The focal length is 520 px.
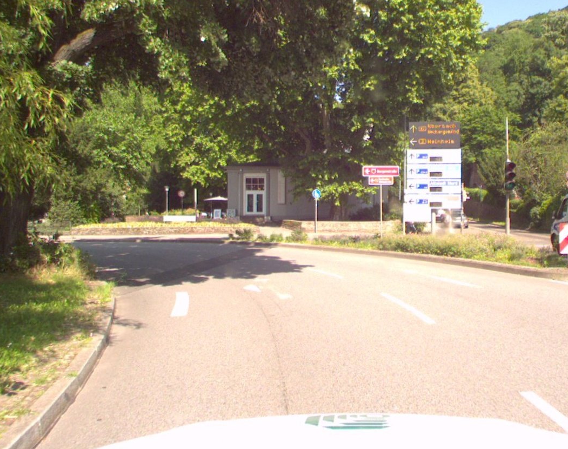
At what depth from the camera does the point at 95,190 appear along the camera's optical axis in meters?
42.8

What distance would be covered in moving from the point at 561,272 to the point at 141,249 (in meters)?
18.5

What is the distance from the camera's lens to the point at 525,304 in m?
8.38

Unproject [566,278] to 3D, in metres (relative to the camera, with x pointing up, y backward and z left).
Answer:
(-1.25, -11.75, -6.71)

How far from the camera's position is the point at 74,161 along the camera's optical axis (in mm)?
13045

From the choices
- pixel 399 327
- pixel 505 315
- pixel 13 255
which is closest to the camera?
pixel 399 327

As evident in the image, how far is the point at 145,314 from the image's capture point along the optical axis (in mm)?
8996

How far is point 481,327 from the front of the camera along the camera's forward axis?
6.78 m

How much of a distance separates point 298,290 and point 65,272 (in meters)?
5.57

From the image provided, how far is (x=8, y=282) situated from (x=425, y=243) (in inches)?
489

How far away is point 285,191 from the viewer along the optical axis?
159 feet

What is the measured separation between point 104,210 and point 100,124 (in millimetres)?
7120

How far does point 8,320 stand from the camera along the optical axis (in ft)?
23.8

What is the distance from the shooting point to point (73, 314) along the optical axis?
811 centimetres

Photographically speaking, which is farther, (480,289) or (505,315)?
(480,289)

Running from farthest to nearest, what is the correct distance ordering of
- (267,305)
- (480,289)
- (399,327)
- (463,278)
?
1. (463,278)
2. (480,289)
3. (267,305)
4. (399,327)

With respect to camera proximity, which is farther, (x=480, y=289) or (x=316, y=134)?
(x=316, y=134)

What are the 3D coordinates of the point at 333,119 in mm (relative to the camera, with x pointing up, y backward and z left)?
(8481, -42754, -4183)

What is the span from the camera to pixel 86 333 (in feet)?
22.2

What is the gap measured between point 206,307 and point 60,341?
324cm

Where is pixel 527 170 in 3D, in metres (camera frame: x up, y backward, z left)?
(4.33, -40.91, -20.05)

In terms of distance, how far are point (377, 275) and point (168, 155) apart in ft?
207

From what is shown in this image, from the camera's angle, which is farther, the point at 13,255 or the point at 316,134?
the point at 316,134
